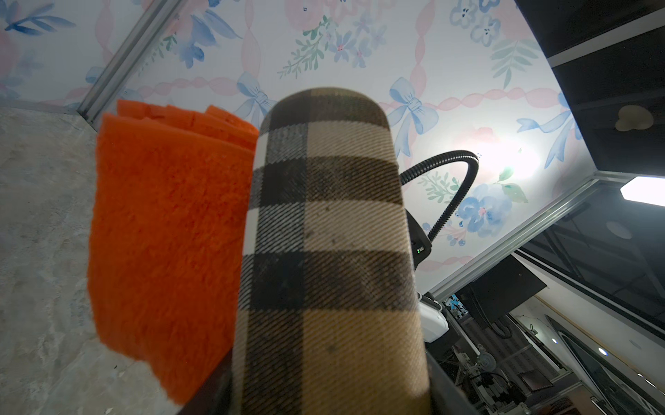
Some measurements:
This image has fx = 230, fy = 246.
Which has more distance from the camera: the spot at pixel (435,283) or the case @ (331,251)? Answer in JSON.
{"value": "spot at pixel (435,283)"}

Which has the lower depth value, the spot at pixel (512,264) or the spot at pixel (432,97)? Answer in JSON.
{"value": "spot at pixel (432,97)"}

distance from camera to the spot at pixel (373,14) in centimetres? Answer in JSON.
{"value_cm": 55.7}

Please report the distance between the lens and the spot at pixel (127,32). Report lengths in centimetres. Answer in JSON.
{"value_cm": 56.2}

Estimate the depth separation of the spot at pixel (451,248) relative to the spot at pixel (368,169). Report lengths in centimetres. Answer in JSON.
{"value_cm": 61.7}

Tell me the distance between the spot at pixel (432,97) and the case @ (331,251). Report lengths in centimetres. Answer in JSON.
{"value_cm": 65.0}

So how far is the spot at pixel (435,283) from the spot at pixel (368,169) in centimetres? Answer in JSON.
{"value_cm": 76.3}

